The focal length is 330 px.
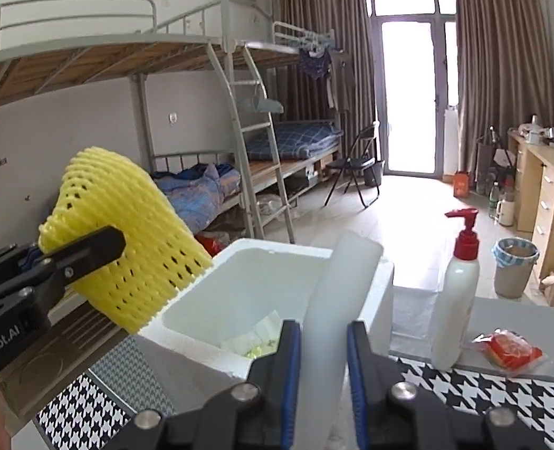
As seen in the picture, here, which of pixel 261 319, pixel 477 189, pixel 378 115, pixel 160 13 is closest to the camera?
pixel 261 319

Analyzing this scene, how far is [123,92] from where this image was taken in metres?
2.29

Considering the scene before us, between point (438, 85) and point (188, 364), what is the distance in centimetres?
395.1

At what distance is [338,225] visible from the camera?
103.97 inches

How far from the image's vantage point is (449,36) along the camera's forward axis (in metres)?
2.89

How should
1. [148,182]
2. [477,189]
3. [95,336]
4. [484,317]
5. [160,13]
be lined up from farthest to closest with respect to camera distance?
[477,189] > [160,13] > [95,336] > [484,317] > [148,182]

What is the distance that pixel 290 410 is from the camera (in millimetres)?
74

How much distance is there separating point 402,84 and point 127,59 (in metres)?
3.04

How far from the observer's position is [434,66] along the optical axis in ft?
10.27

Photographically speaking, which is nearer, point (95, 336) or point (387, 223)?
point (95, 336)

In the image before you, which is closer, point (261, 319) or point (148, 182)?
point (148, 182)

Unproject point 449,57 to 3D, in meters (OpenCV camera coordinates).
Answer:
(1.904, -1.993, 2.992)

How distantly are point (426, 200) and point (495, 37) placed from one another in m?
2.08

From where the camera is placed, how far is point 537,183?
1840 millimetres

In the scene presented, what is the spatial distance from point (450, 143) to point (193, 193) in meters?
3.10

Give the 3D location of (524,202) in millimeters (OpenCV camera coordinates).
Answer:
(1907, -215, 1980)

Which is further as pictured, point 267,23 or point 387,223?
point 267,23

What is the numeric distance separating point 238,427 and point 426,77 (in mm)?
4045

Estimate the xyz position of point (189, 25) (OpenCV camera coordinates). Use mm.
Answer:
(-905, -1913, 2605)

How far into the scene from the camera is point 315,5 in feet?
11.03

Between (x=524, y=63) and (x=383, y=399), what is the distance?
3932 millimetres

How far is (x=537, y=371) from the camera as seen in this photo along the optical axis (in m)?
0.28

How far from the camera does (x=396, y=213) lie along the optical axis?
2.73 meters
